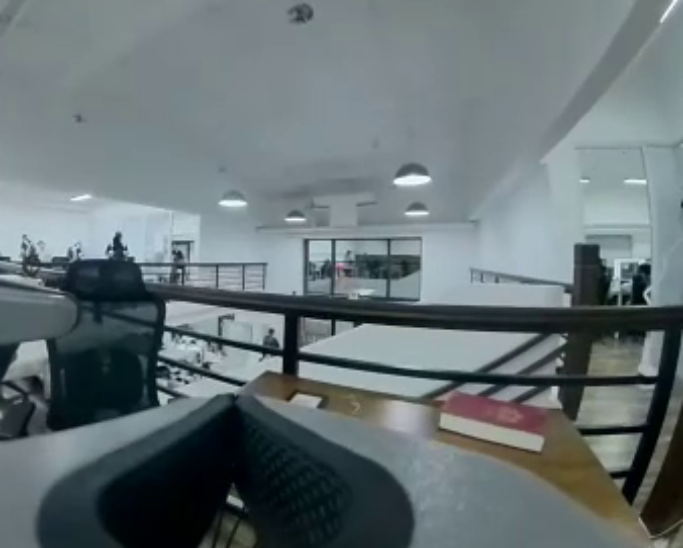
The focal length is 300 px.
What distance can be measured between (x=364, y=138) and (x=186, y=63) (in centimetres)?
283.5

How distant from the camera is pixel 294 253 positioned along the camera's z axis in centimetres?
678.2

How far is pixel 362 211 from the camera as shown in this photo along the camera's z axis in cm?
653.8

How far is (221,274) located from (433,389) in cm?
470.3

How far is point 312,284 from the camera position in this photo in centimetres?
665.2

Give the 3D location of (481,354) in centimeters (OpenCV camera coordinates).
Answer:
(110.0, 61.7, 241.5)

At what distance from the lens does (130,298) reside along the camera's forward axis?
1.018 meters

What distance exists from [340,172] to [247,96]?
8.284 ft

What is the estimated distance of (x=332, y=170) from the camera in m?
5.415

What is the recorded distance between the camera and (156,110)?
10.322 feet

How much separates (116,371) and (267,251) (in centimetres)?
569.0

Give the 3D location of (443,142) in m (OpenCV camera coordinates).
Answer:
(1.712, -2.030, 4.800)

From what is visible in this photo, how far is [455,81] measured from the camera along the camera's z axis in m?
3.472

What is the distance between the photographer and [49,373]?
0.747 metres

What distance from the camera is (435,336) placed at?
2.580m

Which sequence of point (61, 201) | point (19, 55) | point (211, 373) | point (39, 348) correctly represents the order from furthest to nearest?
point (61, 201) > point (19, 55) > point (211, 373) > point (39, 348)

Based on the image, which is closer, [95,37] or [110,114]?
[95,37]

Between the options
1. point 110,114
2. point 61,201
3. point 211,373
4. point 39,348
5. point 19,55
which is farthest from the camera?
point 61,201

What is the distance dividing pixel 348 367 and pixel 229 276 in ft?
17.589

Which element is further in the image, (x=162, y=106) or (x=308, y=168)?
(x=308, y=168)

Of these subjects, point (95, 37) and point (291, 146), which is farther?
point (291, 146)

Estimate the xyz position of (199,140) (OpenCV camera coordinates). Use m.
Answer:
(-2.071, -2.061, 4.001)

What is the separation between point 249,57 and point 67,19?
192.6cm
